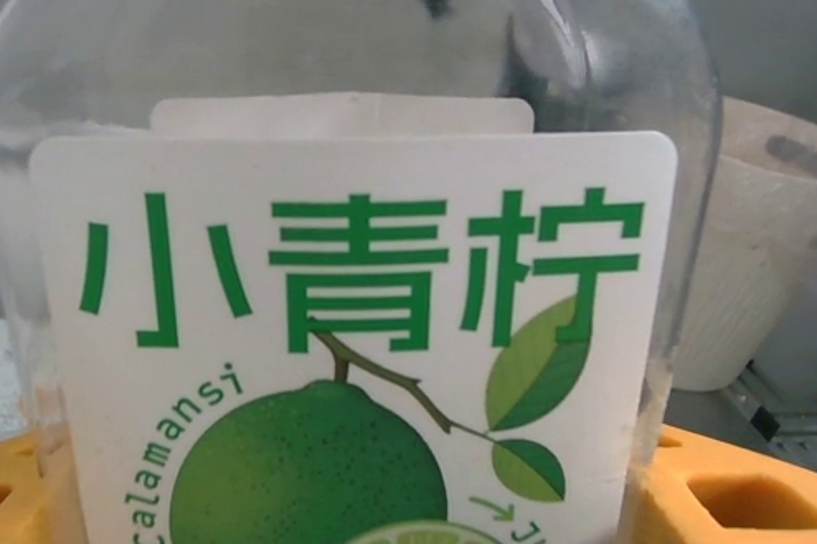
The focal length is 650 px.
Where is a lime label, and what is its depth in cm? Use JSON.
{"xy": [354, 360], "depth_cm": 5.5}
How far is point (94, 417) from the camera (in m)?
0.058
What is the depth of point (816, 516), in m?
0.062
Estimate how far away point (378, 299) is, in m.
0.054
